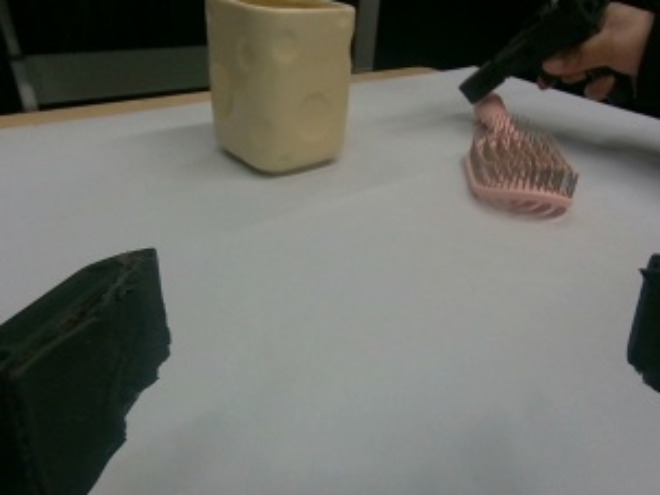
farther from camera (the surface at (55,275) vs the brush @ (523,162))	brush @ (523,162)
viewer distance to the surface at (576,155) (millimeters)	428
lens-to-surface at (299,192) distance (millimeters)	327
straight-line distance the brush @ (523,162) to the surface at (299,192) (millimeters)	164
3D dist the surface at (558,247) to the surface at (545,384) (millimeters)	123
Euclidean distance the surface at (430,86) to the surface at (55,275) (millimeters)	504
